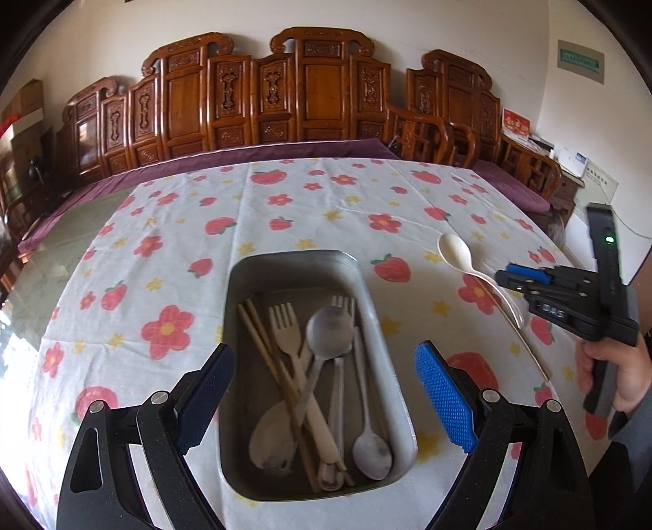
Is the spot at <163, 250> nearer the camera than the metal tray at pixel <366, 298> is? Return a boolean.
false

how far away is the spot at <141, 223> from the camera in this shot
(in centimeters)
37.7 centimeters

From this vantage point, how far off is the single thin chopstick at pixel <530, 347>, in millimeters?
226 millimeters

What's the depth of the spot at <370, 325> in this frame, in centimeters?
20.9 centimeters

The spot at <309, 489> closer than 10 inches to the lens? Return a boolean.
true

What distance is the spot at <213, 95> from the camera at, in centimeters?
89.0 centimeters

